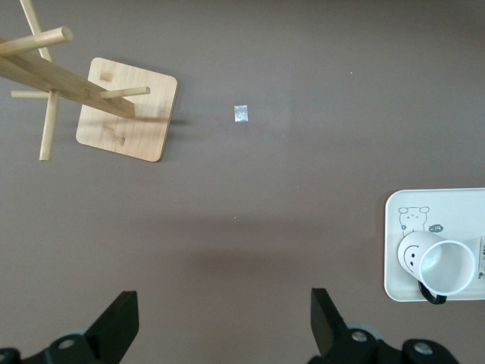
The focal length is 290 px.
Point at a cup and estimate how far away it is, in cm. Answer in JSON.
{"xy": [442, 263], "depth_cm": 55.3}
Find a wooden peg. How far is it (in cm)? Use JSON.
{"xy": [57, 36], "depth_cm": 21.4}
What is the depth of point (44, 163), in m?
0.557
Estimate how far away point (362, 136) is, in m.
0.550
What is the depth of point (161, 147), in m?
0.547
